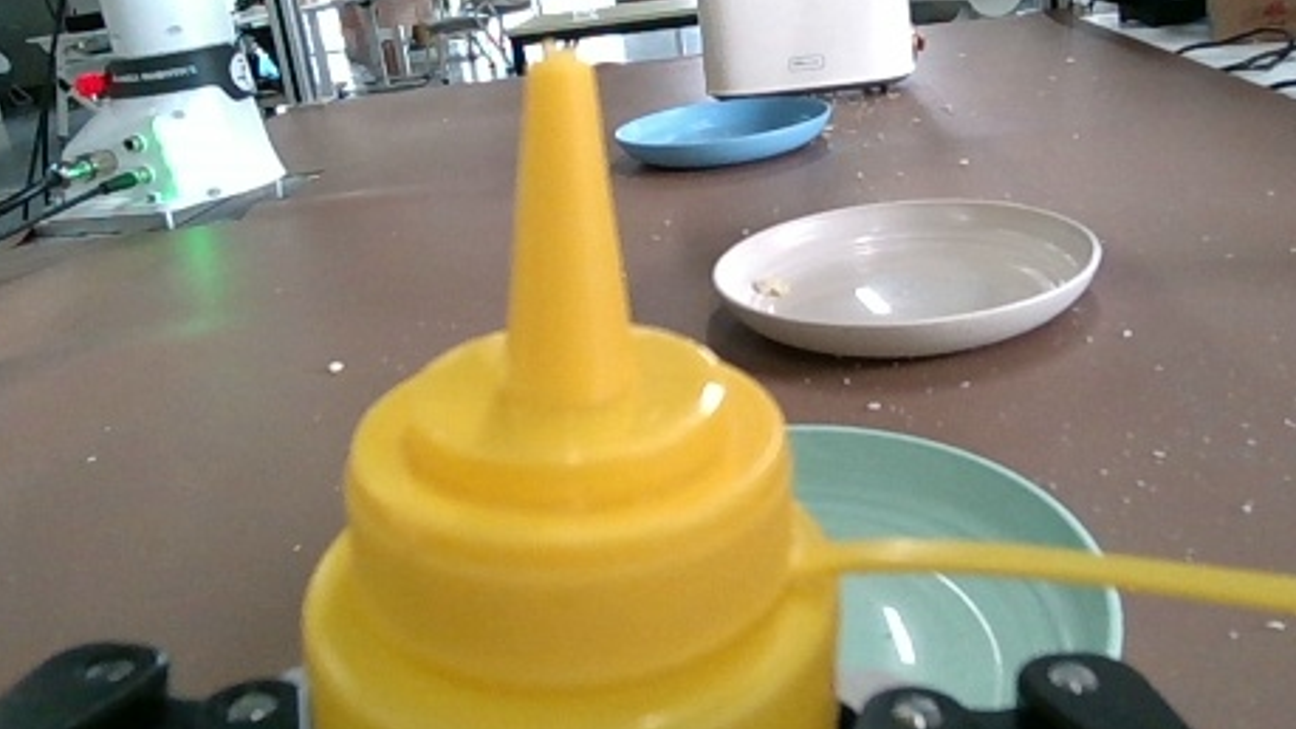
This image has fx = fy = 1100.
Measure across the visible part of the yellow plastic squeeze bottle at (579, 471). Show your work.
Actual size ≈ 3.7 cm
Edges: (348, 471), (789, 471)
Apparent size = 789 - 348 = 441 px
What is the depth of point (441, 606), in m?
0.085
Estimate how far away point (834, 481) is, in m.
0.379
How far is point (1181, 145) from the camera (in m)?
0.821
